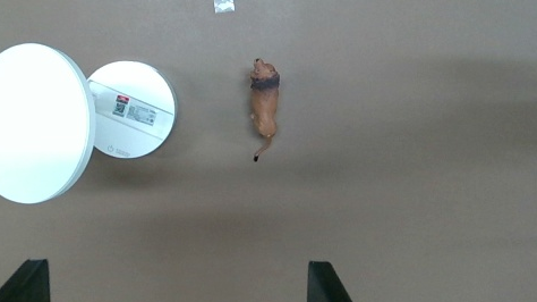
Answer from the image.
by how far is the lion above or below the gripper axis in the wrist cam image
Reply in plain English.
Approximately 2.5 cm up.
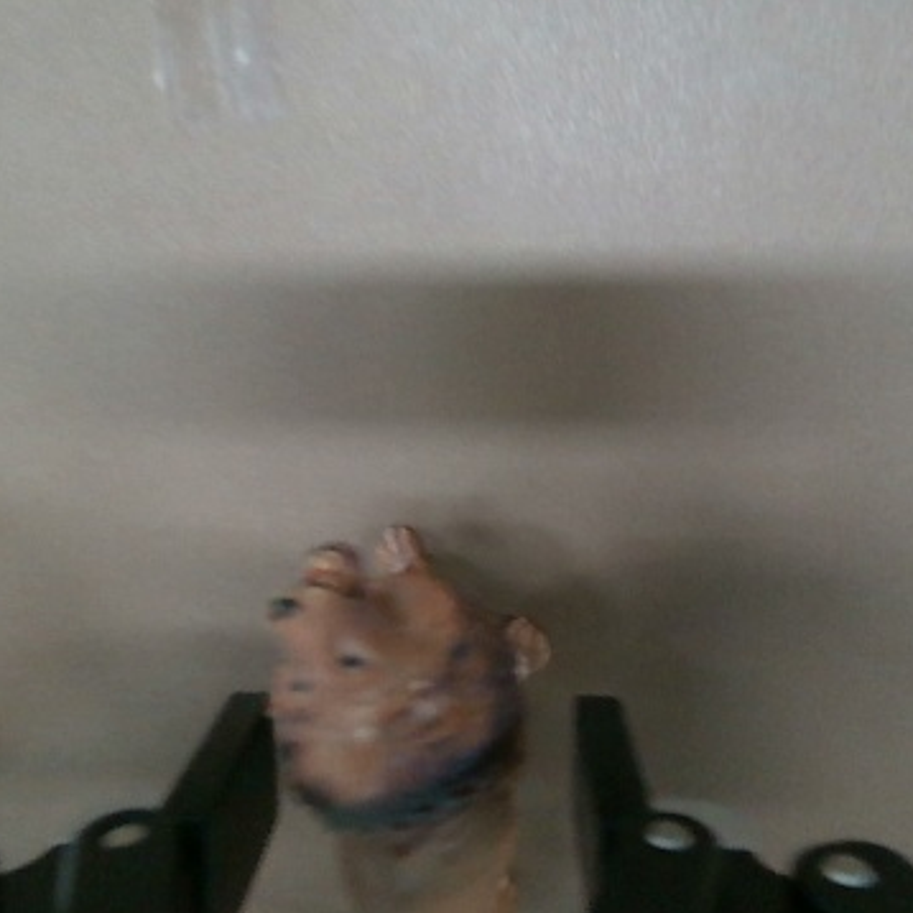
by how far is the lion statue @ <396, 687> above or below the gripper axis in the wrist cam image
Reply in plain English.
Approximately 2.7 cm up.
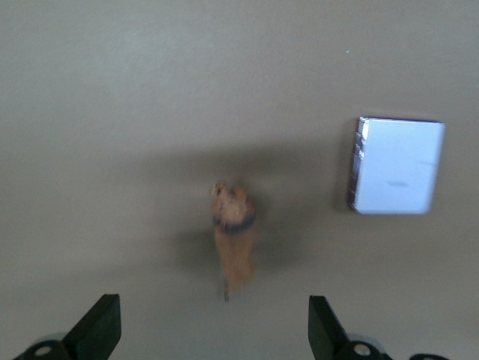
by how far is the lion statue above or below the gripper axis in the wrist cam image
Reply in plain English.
Approximately 1.1 cm up.
